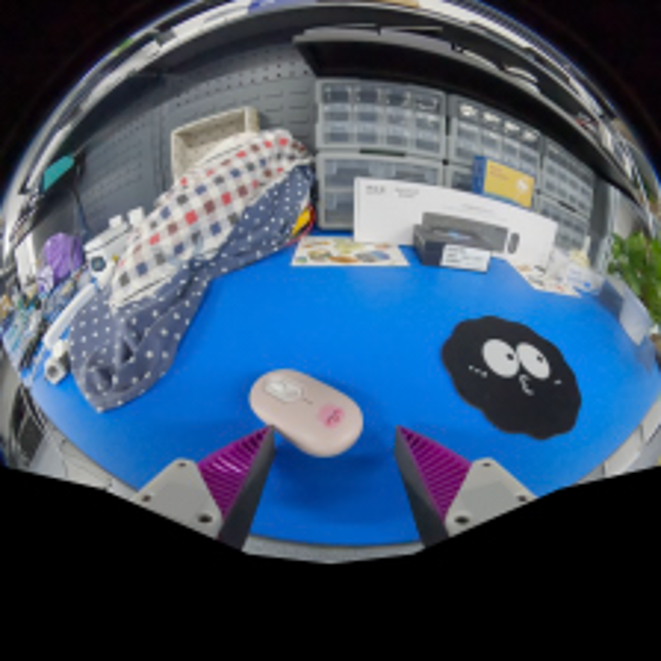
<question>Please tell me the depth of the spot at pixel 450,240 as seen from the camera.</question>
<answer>That's 43.3 centimetres.</answer>
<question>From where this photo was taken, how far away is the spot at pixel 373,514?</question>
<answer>Maybe 14.9 centimetres.</answer>
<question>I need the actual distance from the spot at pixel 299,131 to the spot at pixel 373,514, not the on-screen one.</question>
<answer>They're about 80.3 centimetres apart.</answer>
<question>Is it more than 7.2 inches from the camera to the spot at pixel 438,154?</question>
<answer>yes</answer>
